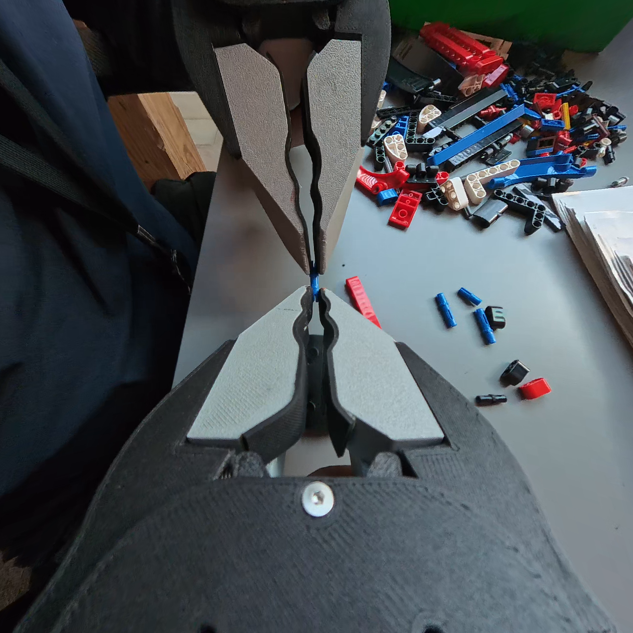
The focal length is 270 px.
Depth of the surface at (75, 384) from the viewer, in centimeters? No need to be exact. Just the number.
17

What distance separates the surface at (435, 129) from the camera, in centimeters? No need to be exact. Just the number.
23

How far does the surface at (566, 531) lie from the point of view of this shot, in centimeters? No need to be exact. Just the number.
14

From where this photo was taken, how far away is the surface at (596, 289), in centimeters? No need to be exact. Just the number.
19

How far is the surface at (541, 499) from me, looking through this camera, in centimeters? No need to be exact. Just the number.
15

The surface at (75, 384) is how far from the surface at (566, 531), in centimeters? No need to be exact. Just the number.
30

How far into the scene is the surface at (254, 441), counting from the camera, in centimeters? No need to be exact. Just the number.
6

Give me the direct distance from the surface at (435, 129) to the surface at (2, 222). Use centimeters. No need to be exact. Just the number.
29

